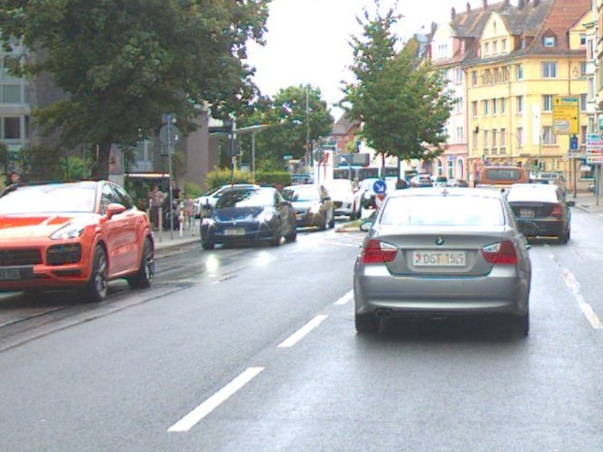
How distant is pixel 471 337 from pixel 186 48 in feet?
107

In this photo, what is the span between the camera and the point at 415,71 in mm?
51860

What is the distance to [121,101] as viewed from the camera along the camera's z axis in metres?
46.2

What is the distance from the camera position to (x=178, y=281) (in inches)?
940

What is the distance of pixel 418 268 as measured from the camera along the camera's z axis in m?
13.4

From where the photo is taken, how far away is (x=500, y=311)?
13.3 m

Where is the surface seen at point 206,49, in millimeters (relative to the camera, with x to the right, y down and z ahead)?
(-2904, -5216, 45909)

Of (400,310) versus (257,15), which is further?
(257,15)

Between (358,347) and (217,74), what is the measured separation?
4022 centimetres

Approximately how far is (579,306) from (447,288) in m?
4.41

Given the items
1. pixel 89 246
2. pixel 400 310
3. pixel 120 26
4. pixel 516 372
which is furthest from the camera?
pixel 120 26

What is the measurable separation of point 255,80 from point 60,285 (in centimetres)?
3527

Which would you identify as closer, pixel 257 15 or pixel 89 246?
pixel 89 246

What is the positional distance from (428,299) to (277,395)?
3.16 m

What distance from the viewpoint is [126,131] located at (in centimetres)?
4739

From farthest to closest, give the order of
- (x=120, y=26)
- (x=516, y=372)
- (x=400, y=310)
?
(x=120, y=26) → (x=400, y=310) → (x=516, y=372)

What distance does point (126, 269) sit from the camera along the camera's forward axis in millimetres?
22381

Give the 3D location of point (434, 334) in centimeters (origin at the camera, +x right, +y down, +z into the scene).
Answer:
(128, 101, 1414)

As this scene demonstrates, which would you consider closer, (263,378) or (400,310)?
(263,378)

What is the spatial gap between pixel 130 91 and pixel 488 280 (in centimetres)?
3176

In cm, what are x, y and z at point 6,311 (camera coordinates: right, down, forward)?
(-385, 107, 2021)

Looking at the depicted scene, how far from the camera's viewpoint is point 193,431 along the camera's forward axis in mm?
9057

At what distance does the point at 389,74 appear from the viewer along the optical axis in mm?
45142
